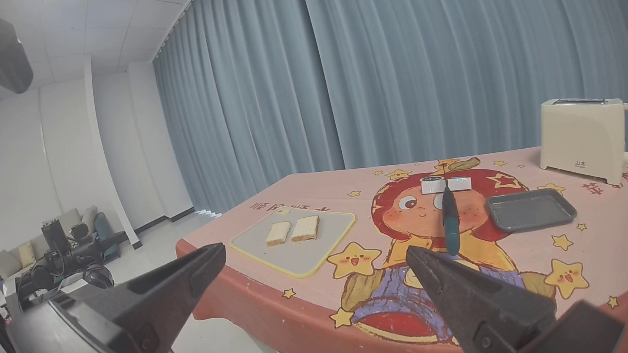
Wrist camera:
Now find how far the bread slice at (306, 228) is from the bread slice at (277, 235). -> approx 6.4 cm
